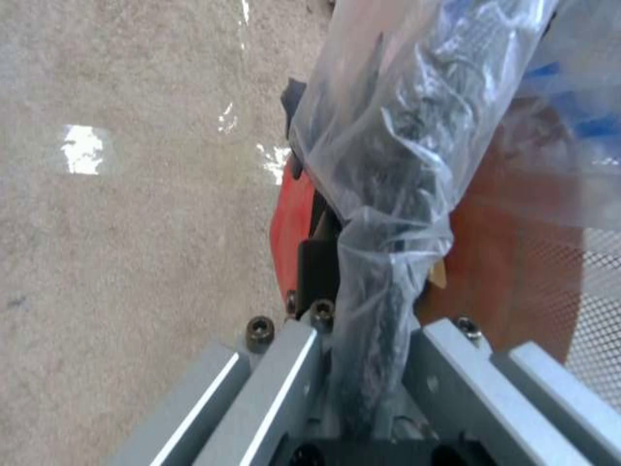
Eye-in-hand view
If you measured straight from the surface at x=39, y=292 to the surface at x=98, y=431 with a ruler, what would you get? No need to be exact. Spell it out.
one hundred thirty millimetres
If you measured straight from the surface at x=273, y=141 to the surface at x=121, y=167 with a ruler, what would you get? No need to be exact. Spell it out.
one hundred ninety-five millimetres
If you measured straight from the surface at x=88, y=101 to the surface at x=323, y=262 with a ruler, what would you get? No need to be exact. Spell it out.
three hundred eighty millimetres
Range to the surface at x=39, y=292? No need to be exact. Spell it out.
three hundred thirty-six millimetres
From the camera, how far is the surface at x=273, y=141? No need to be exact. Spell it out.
four hundred fifty-four millimetres
